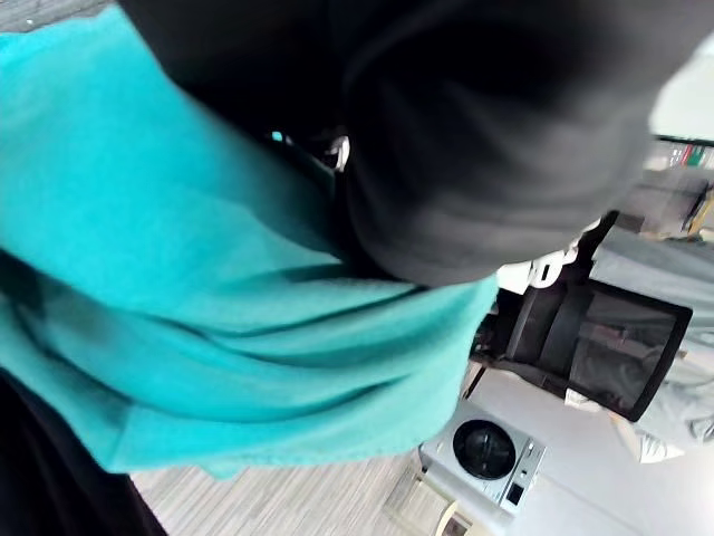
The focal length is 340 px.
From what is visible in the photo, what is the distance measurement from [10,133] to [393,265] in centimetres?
9.5

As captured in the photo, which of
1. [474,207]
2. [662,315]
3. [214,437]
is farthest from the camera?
[662,315]

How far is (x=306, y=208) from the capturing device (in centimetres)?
7.8

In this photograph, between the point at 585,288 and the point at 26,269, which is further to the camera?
the point at 585,288

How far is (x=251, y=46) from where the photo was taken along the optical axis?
0.060 m

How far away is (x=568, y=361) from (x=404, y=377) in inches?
56.28

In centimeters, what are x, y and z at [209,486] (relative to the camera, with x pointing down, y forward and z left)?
(60.4, 98.3, 45.7)

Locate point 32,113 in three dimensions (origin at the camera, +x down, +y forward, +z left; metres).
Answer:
(-0.039, 0.077, 0.078)

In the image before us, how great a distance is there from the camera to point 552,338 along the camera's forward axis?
1.258m

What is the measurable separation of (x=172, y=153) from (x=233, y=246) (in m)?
0.024

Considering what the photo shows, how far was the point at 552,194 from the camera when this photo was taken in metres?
0.062

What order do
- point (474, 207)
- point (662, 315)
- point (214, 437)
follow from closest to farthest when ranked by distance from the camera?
point (474, 207), point (214, 437), point (662, 315)

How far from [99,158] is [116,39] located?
2.6cm

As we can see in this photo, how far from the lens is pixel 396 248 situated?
7.3 cm

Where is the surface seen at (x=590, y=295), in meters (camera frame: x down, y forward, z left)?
(0.053, 1.143, -0.769)

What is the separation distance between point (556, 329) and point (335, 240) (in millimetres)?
1372

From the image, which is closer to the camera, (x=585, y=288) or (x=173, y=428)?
(x=173, y=428)

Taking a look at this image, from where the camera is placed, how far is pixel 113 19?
7.6 centimetres

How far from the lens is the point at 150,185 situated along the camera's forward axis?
75 mm

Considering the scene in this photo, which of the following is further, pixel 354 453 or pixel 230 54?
pixel 354 453

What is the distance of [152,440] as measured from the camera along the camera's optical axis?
84 mm

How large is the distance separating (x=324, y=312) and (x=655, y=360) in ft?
4.653

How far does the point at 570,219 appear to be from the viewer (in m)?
0.068
